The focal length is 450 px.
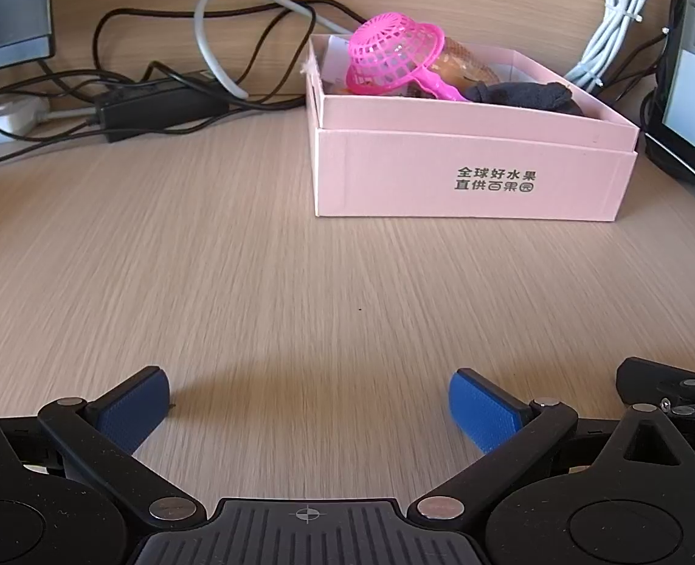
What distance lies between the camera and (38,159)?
30.6 cm

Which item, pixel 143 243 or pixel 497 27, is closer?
pixel 143 243

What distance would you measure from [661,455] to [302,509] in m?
0.07

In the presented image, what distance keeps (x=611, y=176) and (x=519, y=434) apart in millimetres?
230

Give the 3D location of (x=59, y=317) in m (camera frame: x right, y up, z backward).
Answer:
(-0.129, -0.016, -0.178)

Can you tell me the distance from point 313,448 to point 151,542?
93 mm

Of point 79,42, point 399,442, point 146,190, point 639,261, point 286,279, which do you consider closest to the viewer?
point 399,442

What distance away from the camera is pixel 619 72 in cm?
37.1

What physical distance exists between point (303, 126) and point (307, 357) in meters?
0.24

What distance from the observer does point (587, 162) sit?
24.1 cm

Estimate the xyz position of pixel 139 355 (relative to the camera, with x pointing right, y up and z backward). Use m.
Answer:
(-0.081, -0.029, -0.166)

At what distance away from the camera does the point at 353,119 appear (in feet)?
0.73

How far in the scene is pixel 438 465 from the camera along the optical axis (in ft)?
0.45

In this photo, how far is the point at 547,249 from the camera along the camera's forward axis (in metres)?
0.24

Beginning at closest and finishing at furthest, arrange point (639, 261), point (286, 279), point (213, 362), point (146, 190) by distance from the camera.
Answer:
point (213, 362) → point (286, 279) → point (639, 261) → point (146, 190)

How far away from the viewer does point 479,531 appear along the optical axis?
63 millimetres

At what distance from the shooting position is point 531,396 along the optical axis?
0.16 m

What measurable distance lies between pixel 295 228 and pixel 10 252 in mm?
168

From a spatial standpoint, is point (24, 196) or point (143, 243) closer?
point (143, 243)

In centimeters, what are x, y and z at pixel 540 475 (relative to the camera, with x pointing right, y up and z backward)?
(3.9, -3.8, -8.0)

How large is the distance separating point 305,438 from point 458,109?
0.563 ft

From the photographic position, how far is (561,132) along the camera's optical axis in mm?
228

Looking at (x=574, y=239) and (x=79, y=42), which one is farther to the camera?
(x=79, y=42)
